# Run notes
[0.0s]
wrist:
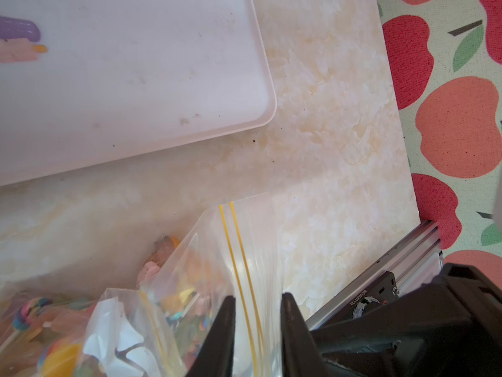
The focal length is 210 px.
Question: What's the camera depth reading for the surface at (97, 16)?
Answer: 0.201 meters

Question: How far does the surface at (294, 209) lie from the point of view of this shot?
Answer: 0.309 meters

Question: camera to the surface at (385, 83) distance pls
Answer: 0.420 meters

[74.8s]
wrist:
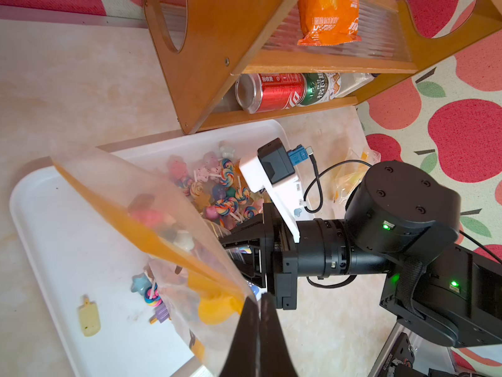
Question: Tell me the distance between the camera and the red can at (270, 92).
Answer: 0.315 meters

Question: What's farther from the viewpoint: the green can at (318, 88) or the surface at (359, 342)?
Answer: The surface at (359, 342)

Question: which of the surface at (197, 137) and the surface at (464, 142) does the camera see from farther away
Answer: The surface at (464, 142)

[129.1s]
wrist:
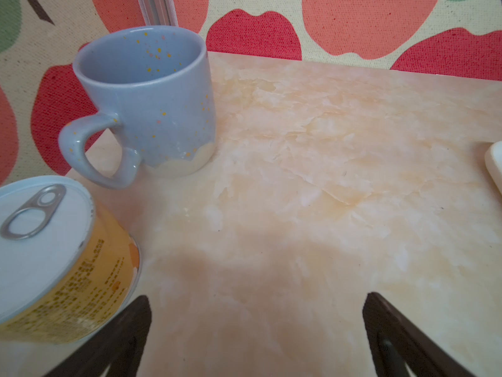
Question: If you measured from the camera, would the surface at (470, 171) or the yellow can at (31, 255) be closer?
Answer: The yellow can at (31, 255)

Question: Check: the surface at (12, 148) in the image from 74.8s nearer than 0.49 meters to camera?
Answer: Yes

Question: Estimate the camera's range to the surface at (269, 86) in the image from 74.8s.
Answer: 0.311 meters

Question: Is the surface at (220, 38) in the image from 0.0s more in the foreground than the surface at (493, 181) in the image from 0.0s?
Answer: Yes

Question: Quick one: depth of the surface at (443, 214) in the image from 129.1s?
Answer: 0.182 meters

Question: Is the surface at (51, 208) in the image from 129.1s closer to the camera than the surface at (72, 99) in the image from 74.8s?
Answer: Yes

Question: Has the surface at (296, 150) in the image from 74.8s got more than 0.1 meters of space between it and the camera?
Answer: Yes

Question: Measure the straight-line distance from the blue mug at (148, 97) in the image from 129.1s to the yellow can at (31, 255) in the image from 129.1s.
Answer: 0.097 meters

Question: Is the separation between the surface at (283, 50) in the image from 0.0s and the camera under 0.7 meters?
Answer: Yes

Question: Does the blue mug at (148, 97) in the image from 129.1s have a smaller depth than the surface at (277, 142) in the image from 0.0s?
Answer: Yes

